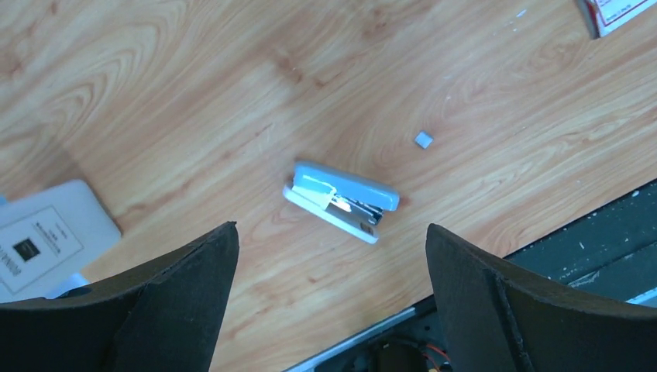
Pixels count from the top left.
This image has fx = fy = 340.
> Can you tell if the surface at <149, 203> is more than 80 centimetres away from the camera?
No
> Can you tell if the surface at <361, 272> is more than 50 centimetres away from the camera?
No
> Can you tell if the surface at <376, 98> is more than 50 centimetres away from the camera?
No
> Can you tell if the surface at <26, 39> is more than 43 centimetres away from the camera?
No
> Can you tell if the surface at <81, 202> is more than 20 centimetres away from the camera?
Yes
> Can you tell if the surface at <517, 204> is more than 27 centimetres away from the camera?
Yes
> How far off is the surface at <65, 103> from whoever took this picture?
Around 31.6 centimetres
> Please determine how far apart the surface at <81, 202> and the surface at <65, 103> are.
Around 9.6 centimetres
